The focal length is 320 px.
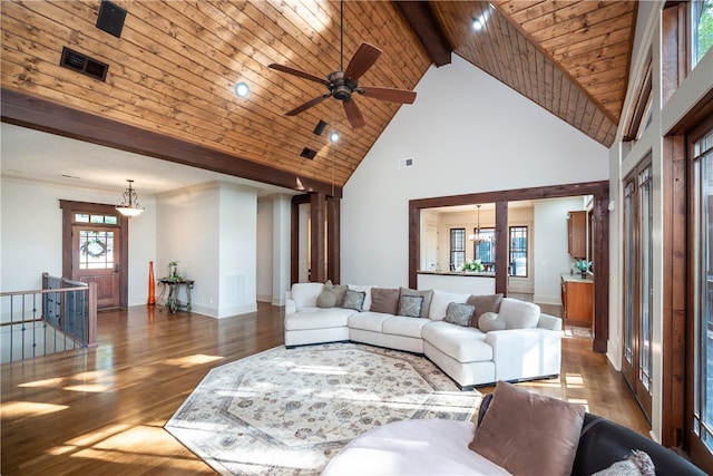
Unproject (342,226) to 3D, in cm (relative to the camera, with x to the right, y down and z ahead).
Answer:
(-34, -28, 795)

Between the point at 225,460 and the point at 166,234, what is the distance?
7448mm

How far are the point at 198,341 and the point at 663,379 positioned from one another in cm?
550

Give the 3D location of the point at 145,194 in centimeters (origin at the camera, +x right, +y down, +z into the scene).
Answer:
(-551, -113, 841)

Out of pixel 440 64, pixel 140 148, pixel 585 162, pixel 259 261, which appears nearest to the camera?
pixel 140 148

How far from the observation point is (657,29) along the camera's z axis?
2.36 meters

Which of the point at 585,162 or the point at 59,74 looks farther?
the point at 585,162

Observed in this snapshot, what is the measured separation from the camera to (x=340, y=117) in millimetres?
5977

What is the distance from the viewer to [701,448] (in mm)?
1925

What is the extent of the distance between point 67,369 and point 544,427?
16.8 feet

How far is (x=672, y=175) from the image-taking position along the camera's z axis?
7.41ft

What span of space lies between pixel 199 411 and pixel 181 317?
15.2 feet

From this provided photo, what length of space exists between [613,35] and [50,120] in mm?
5540

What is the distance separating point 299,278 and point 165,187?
12.6 ft

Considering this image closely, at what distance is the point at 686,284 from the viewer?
85.5 inches

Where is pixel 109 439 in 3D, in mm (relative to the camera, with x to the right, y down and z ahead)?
(-1937, 1583, 2527)

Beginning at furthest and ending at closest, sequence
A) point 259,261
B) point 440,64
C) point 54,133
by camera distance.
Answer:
point 259,261 → point 440,64 → point 54,133

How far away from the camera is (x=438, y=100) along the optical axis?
21.2 feet

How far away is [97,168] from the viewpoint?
19.0 feet

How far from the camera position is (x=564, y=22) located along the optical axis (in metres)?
2.90

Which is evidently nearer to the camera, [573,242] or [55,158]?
[55,158]

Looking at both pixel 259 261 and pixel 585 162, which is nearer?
pixel 585 162

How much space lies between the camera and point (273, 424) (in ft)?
8.96
